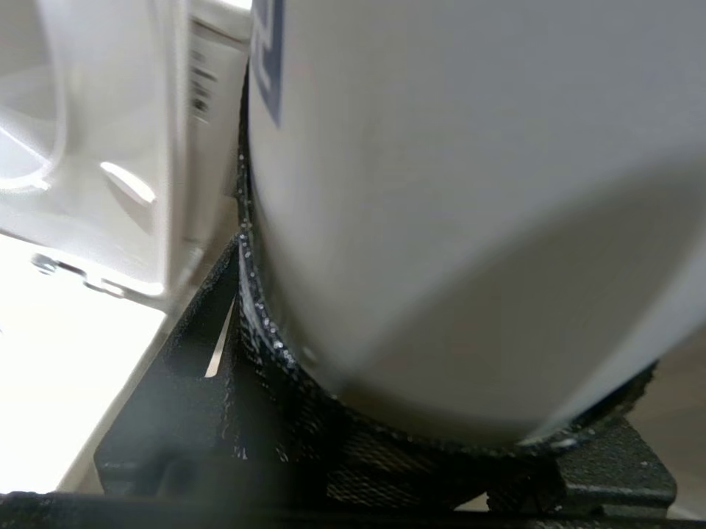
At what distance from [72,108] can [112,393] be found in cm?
27.5

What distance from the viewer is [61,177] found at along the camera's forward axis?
1.181 ft

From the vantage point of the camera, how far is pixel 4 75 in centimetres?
33.8

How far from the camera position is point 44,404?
416 millimetres

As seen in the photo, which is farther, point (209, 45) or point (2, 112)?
point (2, 112)

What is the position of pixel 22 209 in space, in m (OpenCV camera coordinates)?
(-0.302, -0.051, 0.402)

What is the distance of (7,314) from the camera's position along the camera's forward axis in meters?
0.440

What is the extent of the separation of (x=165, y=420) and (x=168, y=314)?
46.6 cm

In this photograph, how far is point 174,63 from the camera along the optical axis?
11.18 inches

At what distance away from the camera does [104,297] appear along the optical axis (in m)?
0.483

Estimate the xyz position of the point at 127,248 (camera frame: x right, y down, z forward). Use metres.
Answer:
(-0.212, -0.015, 0.422)

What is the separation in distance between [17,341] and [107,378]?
0.308 feet

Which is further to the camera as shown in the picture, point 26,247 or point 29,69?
point 26,247

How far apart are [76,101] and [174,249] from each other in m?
0.157

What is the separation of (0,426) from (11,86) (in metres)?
0.375

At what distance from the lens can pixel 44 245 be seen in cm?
44.1

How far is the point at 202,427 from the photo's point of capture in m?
0.072

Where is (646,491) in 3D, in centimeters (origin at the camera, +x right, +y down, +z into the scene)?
(4.5, 3.5, 7.6)

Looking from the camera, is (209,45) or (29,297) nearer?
(209,45)

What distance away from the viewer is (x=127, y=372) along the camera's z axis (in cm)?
45.8
